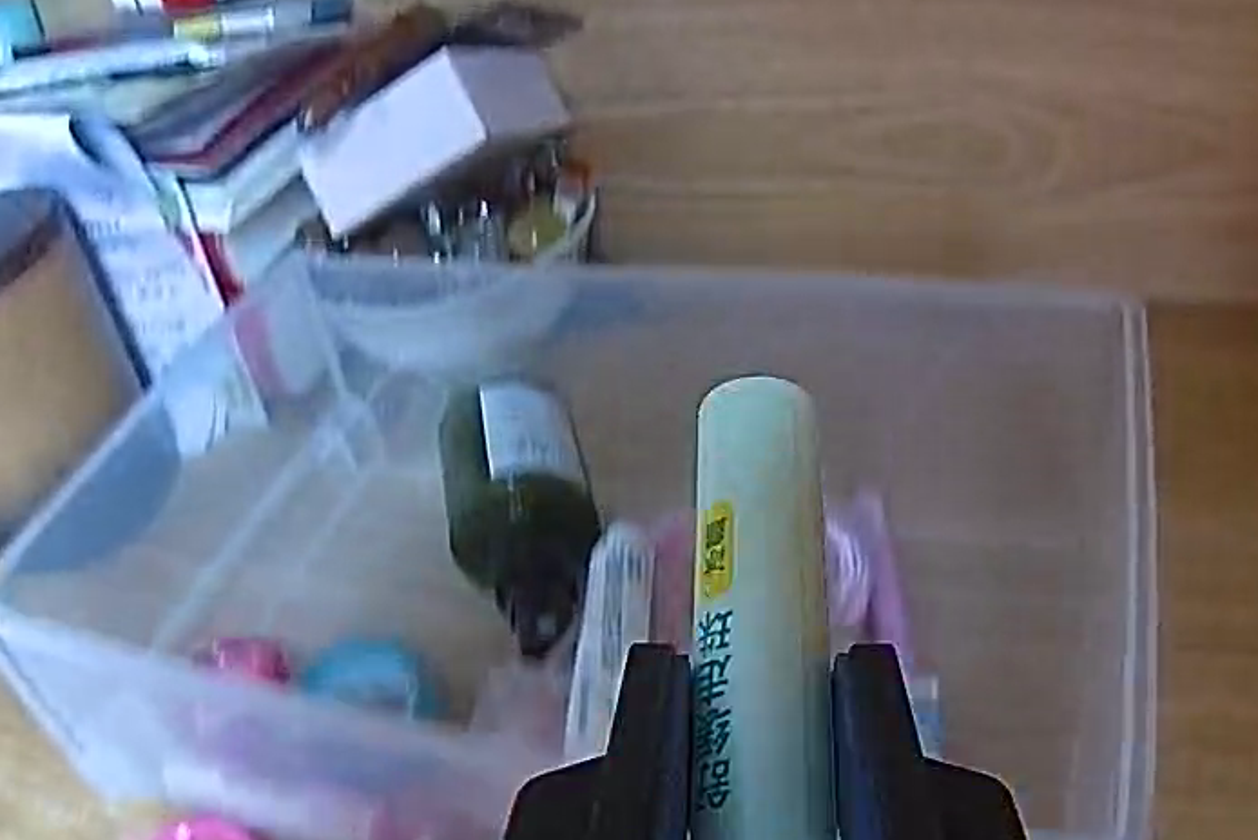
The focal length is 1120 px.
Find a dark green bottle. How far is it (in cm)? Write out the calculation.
Location: (521, 508)
Edge pixels: (448, 537), (593, 497)
Span in the image = √((593 - 448)² + (537 - 497)²) = 150 px
Physical span ≈ 4.0 cm
Distance from the camera = focal length · physical span / span in the image = 1120 · 4.0 / 150 = 29.9 cm
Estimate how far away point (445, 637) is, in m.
0.302
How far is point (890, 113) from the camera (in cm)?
38.3
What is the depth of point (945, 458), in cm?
31.4
